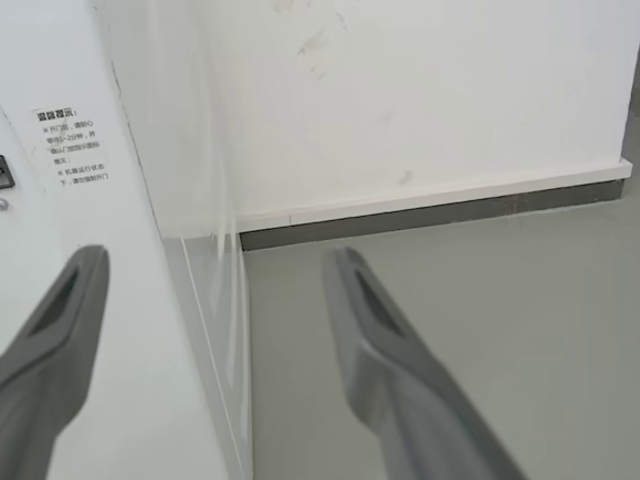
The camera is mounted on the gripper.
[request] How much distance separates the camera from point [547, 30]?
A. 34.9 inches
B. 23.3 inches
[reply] A
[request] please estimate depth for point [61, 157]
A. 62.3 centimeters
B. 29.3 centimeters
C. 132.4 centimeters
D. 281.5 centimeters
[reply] B
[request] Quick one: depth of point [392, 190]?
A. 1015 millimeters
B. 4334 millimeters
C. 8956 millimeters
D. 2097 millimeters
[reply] A
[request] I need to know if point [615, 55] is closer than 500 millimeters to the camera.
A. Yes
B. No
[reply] B
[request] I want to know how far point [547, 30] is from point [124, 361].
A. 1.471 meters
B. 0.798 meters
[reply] B
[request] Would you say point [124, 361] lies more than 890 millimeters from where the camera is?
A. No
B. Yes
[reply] A
